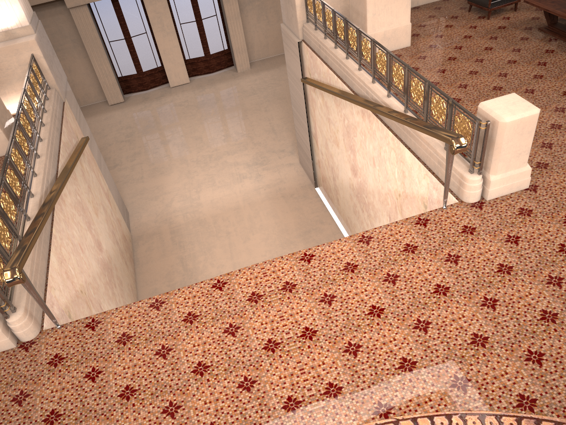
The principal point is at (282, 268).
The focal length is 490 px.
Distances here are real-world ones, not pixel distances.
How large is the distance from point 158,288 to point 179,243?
46.2 inches

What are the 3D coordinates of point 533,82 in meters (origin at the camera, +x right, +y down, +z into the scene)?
(3.12, -2.32, 6.07)

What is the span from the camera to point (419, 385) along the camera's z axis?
3.36 m

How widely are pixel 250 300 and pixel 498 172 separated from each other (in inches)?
100.0

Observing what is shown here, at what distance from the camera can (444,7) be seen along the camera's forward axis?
325 inches

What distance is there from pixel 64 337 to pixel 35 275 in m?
0.78

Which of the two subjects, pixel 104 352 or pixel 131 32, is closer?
pixel 104 352

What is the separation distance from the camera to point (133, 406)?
141 inches

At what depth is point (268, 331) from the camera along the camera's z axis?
12.7 ft

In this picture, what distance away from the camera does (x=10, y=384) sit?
12.7 ft

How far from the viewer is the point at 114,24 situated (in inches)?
534

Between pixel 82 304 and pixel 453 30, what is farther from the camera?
pixel 453 30

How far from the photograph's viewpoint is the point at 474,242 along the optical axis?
13.9ft

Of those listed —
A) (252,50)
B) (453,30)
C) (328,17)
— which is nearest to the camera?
(328,17)

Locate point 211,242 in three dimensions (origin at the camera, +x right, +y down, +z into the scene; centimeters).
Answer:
(-139, -51, 944)

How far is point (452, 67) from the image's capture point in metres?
6.66

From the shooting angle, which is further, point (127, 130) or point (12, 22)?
point (127, 130)

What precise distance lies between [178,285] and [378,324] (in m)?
5.59

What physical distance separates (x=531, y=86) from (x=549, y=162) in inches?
66.1

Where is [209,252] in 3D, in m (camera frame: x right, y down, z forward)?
(-1.40, -0.31, 9.24)

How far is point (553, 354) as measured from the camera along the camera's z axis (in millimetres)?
3377

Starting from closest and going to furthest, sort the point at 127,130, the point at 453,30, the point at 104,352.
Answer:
the point at 104,352 → the point at 453,30 → the point at 127,130

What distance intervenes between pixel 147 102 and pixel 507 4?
10.2 m
